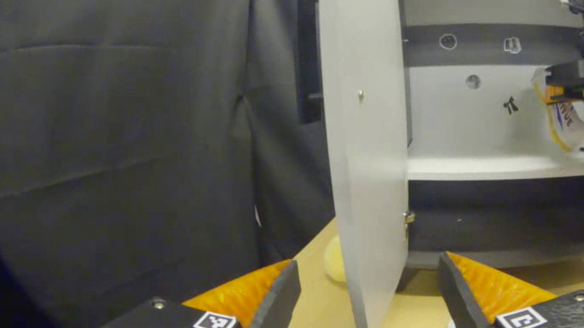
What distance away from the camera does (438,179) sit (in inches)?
15.06

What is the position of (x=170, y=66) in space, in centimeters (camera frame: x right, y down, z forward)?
(-46.5, -36.3, 86.2)

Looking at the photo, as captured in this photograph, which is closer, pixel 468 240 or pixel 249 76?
pixel 468 240

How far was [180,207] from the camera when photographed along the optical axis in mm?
916

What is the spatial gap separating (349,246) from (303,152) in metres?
0.67

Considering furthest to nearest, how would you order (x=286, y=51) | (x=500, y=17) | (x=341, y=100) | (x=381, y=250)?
(x=286, y=51), (x=500, y=17), (x=381, y=250), (x=341, y=100)

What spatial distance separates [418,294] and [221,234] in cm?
76.4

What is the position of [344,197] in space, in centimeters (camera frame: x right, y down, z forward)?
(3.6, 2.8, 19.3)

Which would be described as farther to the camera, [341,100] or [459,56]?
[459,56]

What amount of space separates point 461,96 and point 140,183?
0.99 meters

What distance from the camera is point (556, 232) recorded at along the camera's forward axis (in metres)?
0.35

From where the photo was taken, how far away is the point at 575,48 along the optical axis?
1.067 ft

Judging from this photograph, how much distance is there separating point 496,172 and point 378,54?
0.28 metres

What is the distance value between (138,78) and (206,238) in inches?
26.61

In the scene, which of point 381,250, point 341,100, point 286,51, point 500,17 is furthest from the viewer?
point 286,51

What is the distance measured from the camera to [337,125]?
17.8 cm

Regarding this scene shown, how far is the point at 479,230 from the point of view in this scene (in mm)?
462

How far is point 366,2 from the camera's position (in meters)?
0.20

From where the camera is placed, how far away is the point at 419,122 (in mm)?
612

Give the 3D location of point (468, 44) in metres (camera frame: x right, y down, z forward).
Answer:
(0.400, -0.314, 0.477)

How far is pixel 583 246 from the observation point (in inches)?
10.55

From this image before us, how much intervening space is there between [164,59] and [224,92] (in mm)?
276
